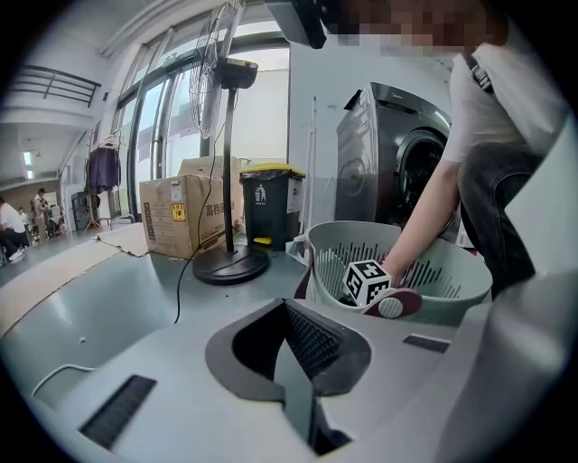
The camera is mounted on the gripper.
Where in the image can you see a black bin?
(271, 203)
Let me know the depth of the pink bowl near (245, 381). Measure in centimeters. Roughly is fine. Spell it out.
Not in view
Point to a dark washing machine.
(397, 154)
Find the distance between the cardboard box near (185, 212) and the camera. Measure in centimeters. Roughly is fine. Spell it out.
Sixty-one centimetres
